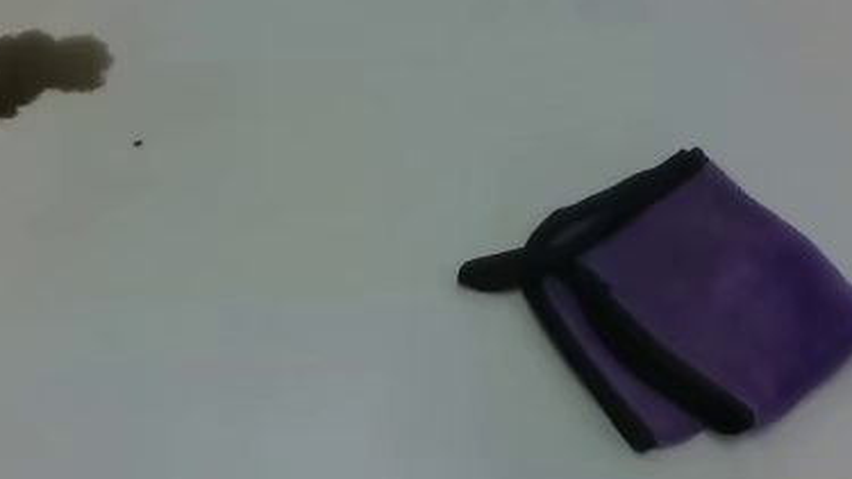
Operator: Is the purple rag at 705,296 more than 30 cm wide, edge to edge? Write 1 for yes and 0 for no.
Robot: 0
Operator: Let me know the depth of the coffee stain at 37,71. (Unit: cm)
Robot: Approximately 62.0 cm.
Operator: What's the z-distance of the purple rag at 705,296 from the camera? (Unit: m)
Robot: Approximately 0.549 m.
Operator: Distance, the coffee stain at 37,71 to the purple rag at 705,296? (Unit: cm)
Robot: Approximately 30.7 cm.
